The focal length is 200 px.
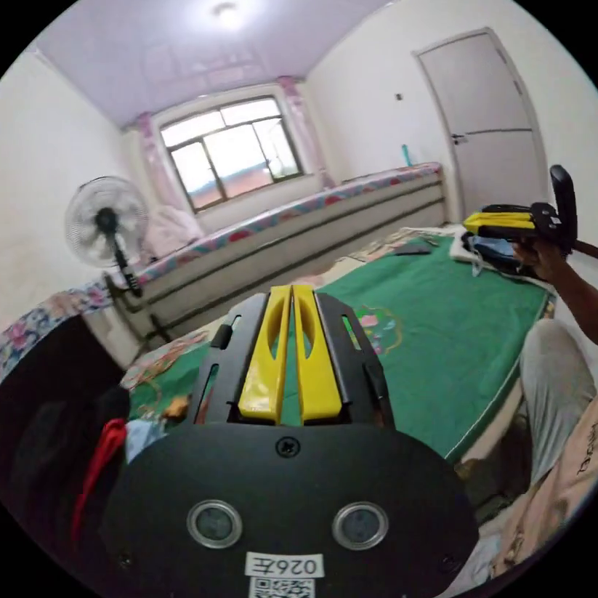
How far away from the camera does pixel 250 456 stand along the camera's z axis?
45mm

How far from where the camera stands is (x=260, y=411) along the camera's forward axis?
0.206 ft

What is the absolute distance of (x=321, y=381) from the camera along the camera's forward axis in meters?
0.073

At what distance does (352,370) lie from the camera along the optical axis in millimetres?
77

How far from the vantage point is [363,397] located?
2.65 inches

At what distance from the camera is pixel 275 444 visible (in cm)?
4.8

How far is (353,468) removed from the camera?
0.043 metres

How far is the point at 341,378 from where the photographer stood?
7.4cm

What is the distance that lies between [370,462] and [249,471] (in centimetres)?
3.2

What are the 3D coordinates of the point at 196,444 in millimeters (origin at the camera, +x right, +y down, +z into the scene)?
(-29, 42, 45)

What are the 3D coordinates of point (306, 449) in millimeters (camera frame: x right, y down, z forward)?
(2, 41, 47)

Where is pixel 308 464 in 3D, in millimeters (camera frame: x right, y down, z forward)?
(3, 44, 44)

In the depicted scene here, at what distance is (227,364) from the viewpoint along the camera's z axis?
7.6 centimetres
